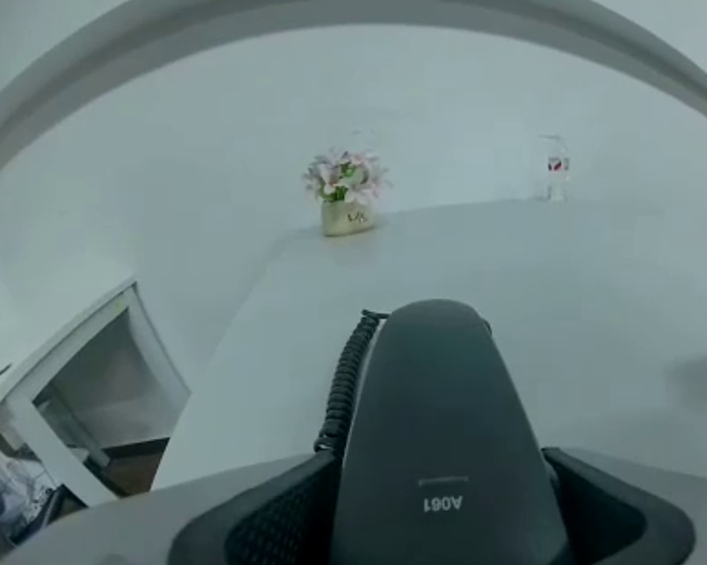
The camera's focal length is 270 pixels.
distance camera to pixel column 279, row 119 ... 734 mm
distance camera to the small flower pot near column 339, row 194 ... 579 mm
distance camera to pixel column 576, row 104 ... 699 mm
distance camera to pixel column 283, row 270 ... 454 mm
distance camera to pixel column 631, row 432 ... 81 mm
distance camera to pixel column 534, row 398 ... 126 mm
